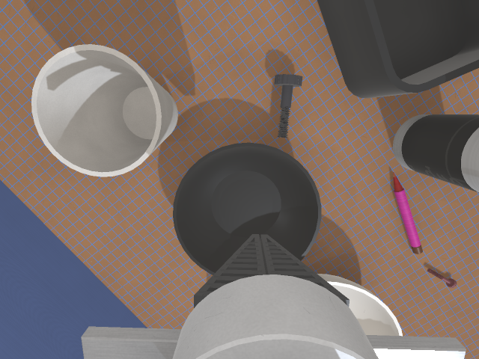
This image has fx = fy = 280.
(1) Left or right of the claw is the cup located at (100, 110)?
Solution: Easy: left.
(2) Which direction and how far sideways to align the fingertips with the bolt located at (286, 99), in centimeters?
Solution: My estimate is 2.6cm right.
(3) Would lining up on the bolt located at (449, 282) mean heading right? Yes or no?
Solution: Yes.
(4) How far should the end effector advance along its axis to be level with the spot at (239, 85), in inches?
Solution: It's 4.2in.
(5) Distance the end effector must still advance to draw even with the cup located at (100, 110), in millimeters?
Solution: It's 65mm.
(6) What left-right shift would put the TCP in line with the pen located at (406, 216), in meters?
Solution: Just about 0.150m right.
